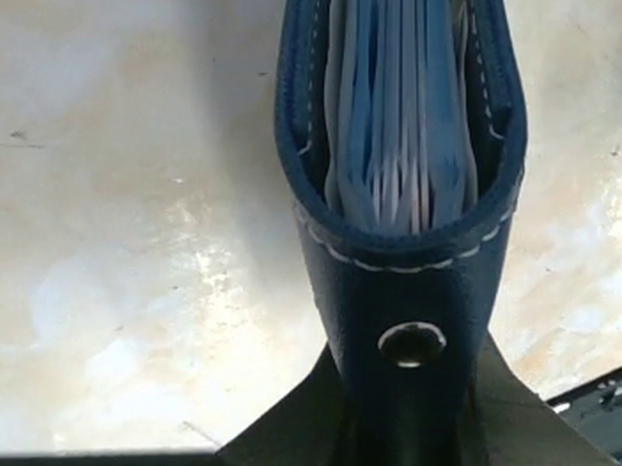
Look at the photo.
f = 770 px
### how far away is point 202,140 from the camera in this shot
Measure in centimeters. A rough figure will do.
Approximately 15 centimeters.

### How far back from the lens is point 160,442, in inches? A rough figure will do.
Approximately 8 inches.

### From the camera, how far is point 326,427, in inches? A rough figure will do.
Approximately 4 inches.

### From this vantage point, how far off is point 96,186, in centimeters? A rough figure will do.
Approximately 15 centimeters.

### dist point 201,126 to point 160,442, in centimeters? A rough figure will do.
Approximately 10 centimeters.

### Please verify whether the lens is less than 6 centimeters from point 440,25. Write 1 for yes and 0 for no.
0

